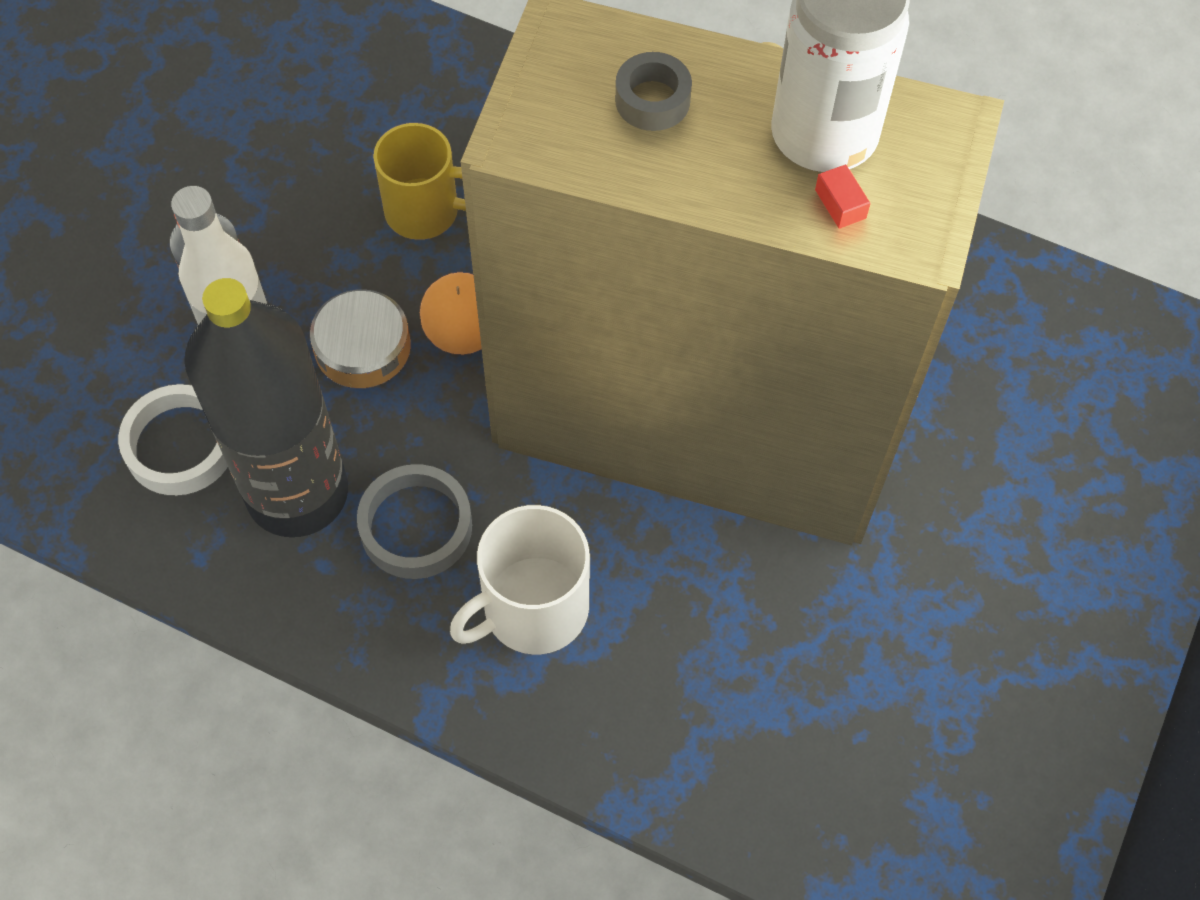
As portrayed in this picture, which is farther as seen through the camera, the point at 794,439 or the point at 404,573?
the point at 404,573

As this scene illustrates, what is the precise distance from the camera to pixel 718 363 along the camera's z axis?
3.846 feet

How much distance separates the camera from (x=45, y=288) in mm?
1477

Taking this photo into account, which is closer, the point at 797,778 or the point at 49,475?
the point at 797,778

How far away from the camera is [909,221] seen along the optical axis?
103.5cm

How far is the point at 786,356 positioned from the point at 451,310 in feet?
1.213

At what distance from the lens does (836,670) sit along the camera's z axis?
132.3cm

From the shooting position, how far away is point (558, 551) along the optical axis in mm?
1337

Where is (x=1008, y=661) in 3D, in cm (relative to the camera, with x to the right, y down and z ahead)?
(33.2, 17.2, 132.7)

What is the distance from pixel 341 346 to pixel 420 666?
0.291m

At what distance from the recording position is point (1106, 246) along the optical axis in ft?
8.080

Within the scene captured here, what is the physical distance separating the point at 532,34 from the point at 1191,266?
5.379ft

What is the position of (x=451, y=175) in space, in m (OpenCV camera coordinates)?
(-0.132, -0.244, 1.452)

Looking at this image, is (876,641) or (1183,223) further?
(1183,223)

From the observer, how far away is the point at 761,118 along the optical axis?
3.510 feet

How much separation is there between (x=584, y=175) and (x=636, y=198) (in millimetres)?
38

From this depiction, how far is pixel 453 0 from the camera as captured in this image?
8.744 feet

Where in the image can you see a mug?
(530, 574)
